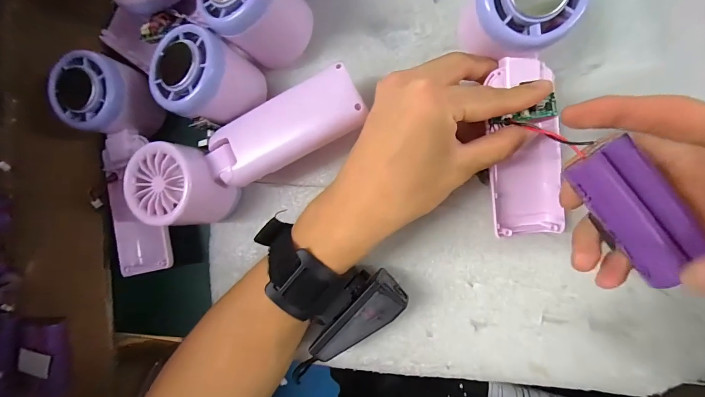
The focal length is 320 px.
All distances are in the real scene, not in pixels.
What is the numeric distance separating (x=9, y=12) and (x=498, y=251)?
48.7 centimetres

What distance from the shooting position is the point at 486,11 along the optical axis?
17.0cm

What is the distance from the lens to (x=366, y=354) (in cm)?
23.7

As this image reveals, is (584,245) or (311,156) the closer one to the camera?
(584,245)

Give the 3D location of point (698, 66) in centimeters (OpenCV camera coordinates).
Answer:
(22.0, -8.4, 20.4)

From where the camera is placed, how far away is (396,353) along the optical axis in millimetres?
232

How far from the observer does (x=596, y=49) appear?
0.211 metres

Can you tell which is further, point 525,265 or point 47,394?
point 47,394

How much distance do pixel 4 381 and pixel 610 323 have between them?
1.580ft

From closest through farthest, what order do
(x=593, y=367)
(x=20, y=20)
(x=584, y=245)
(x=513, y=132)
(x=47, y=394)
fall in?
1. (x=584, y=245)
2. (x=513, y=132)
3. (x=593, y=367)
4. (x=47, y=394)
5. (x=20, y=20)

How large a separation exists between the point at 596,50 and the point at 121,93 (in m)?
0.329

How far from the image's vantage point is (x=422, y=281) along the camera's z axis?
228mm

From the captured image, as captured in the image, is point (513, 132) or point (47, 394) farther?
point (47, 394)

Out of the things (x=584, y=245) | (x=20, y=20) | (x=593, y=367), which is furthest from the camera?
(x=20, y=20)

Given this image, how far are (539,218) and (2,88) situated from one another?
0.483m

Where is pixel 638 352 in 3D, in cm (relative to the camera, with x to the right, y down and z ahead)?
(18.2, 9.8, 20.4)

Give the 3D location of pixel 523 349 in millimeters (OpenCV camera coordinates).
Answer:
(115, 102, 217)

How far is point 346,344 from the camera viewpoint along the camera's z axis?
0.209m

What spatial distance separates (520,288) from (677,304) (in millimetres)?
94

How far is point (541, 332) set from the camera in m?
0.214

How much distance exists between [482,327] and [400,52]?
0.667ft

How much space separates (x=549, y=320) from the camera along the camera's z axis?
0.213 m

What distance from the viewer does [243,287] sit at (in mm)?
217
